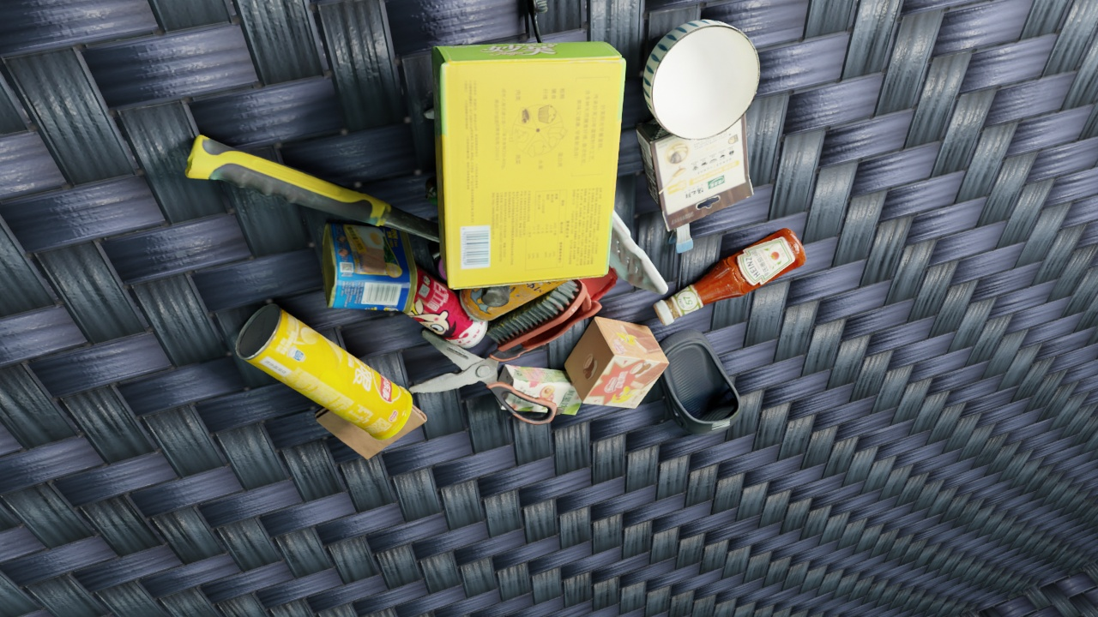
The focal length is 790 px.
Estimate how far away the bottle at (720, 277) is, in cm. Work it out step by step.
Edges: (657, 317), (800, 242)
True size: about 21.5 cm
Apparent size = sqrt((800 - 657)^2 + (317 - 242)^2) = 161 px
Distance = focal length * true size / apparent size = 790 * 21.5 / 161 = 105.5 cm
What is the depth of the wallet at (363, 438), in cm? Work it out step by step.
Edges: (316, 420), (426, 417)
True size: about 14.5 cm
Apparent size = sqrt((426 - 316)^2 + (420 - 417)^2) = 110 px
Distance = focal length * true size / apparent size = 790 * 14.5 / 110 = 104.1 cm
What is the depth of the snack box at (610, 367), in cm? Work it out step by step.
Edges: (564, 362), (668, 362)
True size: about 14.2 cm
Apparent size = 668 - 564 = 104 px
Distance = focal length * true size / apparent size = 790 * 14.2 / 104 = 107.9 cm
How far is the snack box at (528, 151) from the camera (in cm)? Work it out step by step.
Edges: (524, 43), (524, 283)
True size: about 21.7 cm
Apparent size = 283 - 43 = 240 px
Distance = focal length * true size / apparent size = 790 * 21.7 / 240 = 71.4 cm
